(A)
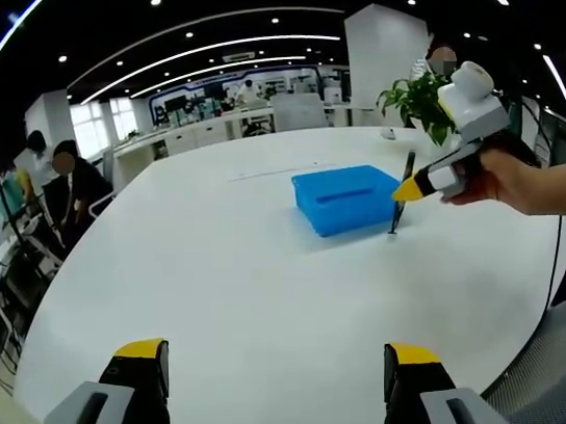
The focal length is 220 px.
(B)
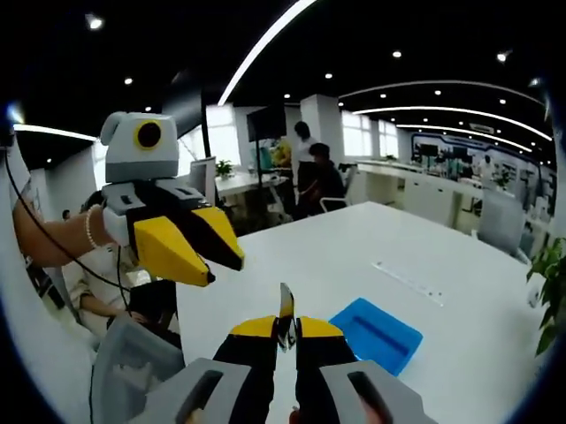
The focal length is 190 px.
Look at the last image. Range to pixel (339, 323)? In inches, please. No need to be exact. 13
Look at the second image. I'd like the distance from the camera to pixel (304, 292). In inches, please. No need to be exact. 18
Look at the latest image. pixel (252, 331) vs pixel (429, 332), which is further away pixel (429, 332)
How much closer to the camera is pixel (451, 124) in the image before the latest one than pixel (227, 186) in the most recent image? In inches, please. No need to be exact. 64
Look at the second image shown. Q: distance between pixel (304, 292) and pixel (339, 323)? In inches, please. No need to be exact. 6
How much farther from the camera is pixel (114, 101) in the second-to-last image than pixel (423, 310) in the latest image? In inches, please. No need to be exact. 138
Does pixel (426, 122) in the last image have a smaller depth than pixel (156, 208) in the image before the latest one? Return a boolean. False
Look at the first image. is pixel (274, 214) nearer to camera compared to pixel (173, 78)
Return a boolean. True
